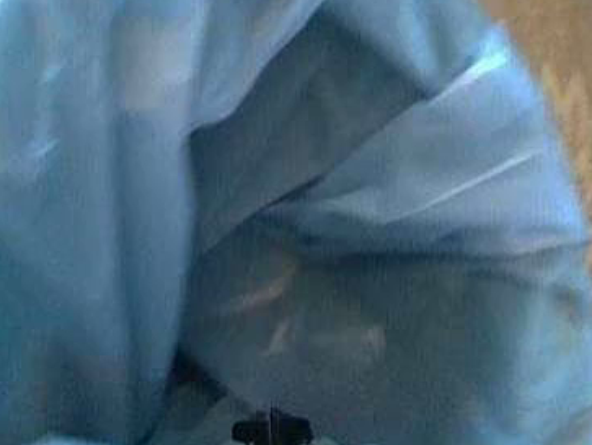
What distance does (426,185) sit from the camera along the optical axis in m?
0.17

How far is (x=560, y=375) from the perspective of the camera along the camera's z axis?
0.590 ft

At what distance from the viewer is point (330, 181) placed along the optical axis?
18.3 centimetres

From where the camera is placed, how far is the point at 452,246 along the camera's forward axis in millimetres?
186

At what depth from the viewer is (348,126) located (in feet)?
0.57

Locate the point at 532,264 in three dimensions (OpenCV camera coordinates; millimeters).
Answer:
(74, 10, 177)

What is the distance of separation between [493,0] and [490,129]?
458mm

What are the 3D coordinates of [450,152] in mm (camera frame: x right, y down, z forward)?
(46, -16, 167)

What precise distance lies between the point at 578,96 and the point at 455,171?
534 millimetres

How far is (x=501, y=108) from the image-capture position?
0.530 ft

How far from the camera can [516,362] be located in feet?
0.60

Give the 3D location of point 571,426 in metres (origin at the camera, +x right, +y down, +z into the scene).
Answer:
(0.088, 0.050, 0.179)

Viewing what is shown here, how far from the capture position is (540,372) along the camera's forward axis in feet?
0.59

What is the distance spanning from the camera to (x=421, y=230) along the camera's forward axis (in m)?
0.18
